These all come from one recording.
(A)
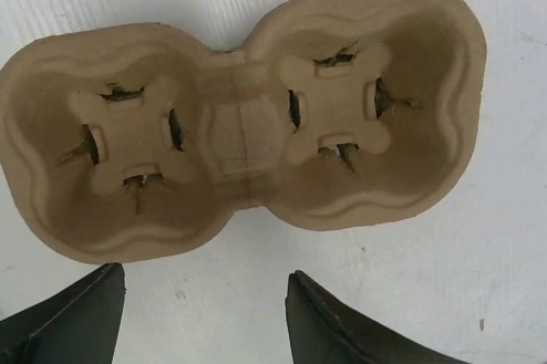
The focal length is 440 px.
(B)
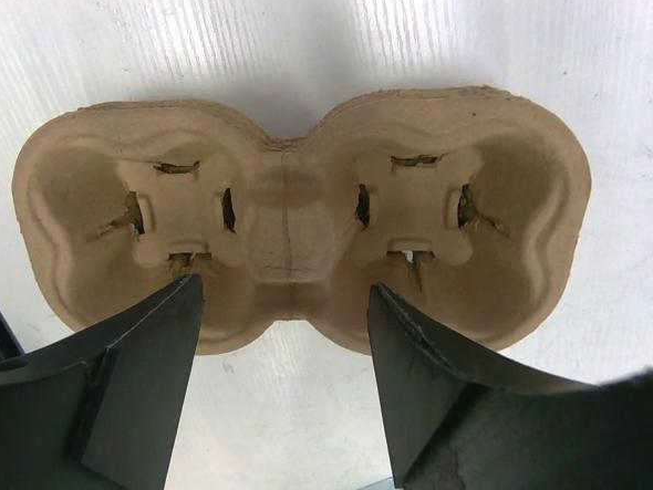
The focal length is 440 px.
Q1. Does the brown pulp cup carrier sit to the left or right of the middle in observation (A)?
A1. Left

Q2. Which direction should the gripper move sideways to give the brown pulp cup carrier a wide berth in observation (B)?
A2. Left

